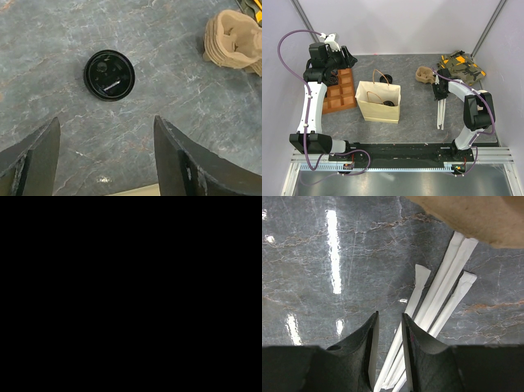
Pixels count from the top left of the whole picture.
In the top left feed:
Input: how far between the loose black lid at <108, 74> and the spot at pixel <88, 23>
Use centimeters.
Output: 11 centimeters
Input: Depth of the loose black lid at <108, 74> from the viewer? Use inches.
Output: 20 inches
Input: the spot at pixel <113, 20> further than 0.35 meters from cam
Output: Yes
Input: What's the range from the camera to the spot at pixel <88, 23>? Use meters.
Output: 0.54 meters
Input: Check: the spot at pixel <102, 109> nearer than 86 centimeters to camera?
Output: Yes
